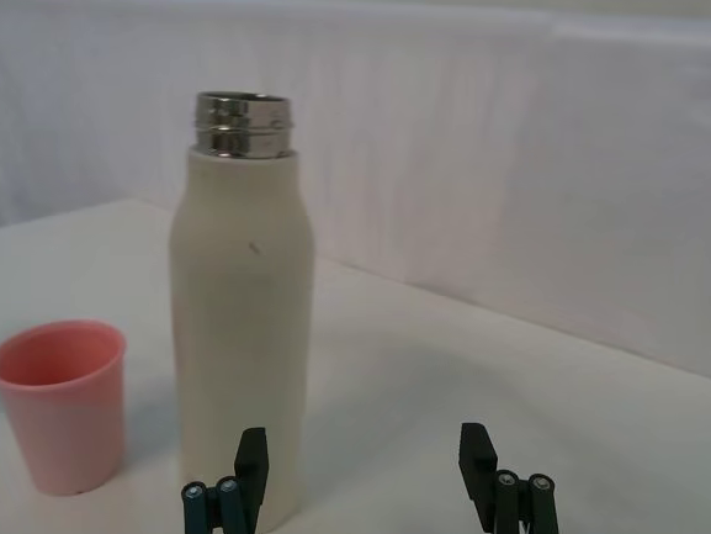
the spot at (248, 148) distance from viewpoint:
7.3 in
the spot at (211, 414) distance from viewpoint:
8.6 in
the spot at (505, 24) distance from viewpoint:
18.1 in
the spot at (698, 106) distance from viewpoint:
16.0 in
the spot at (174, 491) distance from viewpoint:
11.1 in
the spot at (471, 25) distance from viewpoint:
18.6 in
